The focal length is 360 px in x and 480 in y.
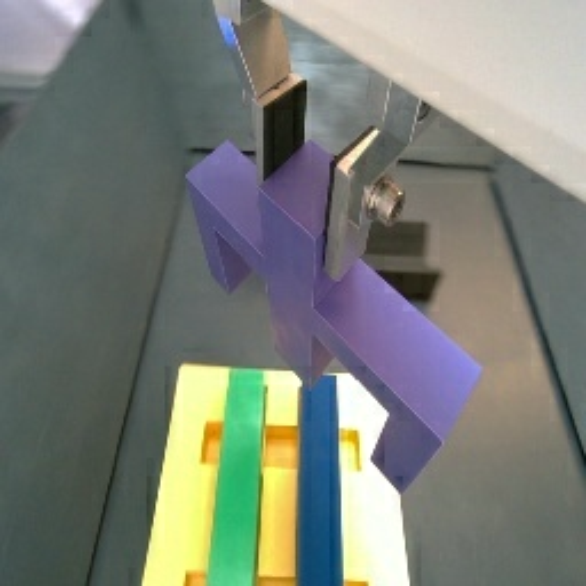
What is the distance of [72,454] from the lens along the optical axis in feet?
1.192

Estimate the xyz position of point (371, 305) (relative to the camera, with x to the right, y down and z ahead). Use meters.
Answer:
(0.039, 0.003, 0.162)

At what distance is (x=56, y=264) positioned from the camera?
15.83 inches

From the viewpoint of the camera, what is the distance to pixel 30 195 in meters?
0.400

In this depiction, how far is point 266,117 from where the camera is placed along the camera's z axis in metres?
0.133

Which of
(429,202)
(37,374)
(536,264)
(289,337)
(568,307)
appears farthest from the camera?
(429,202)

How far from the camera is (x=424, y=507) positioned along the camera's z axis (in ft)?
1.264

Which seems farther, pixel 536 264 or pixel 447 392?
pixel 536 264

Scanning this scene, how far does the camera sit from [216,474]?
347 mm

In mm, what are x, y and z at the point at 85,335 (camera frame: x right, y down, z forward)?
(-229, 34, 407)

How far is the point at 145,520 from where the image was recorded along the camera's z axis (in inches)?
14.81

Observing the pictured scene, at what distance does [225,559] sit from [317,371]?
0.526 ft

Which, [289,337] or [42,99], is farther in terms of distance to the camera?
[42,99]

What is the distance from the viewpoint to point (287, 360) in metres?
0.227

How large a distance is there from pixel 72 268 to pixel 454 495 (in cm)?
47.4

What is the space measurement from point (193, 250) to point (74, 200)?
16.6 centimetres

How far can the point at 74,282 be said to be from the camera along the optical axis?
41.4 cm

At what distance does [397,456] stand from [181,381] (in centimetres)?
27.4

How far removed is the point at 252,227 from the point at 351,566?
25.3 cm

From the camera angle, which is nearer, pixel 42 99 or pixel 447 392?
pixel 447 392

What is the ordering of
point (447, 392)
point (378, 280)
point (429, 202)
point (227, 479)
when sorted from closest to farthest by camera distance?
point (447, 392) → point (378, 280) → point (227, 479) → point (429, 202)

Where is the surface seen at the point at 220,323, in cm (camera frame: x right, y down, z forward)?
(-8.9, 2.9, 48.9)

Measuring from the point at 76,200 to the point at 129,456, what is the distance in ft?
0.804
